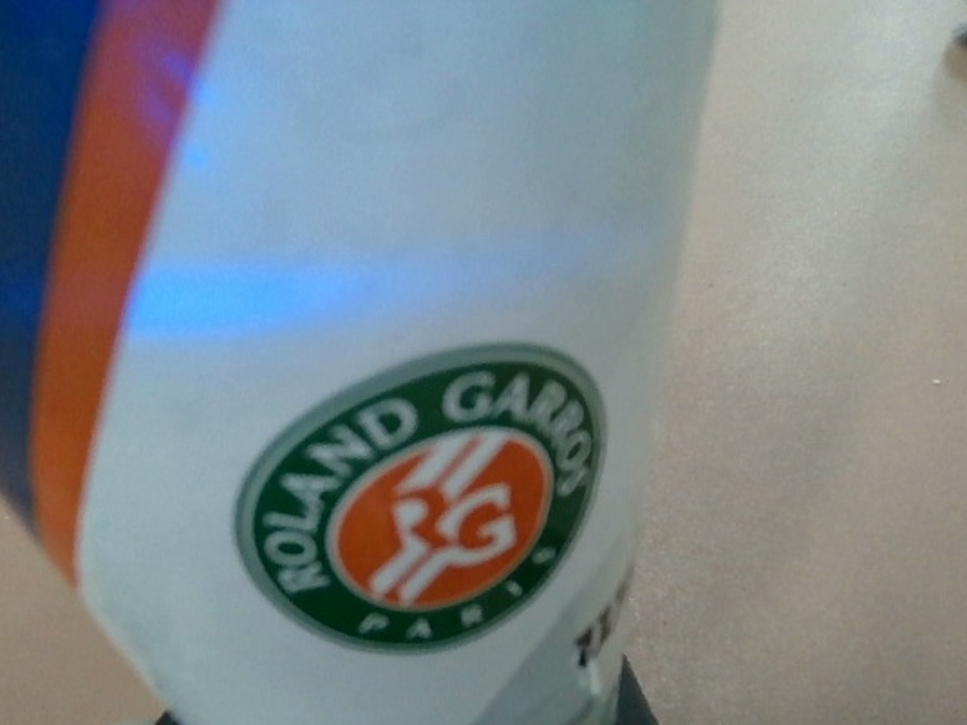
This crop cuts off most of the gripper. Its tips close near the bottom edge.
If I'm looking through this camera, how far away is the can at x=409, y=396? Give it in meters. 0.064 meters
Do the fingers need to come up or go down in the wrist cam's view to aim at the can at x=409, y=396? up
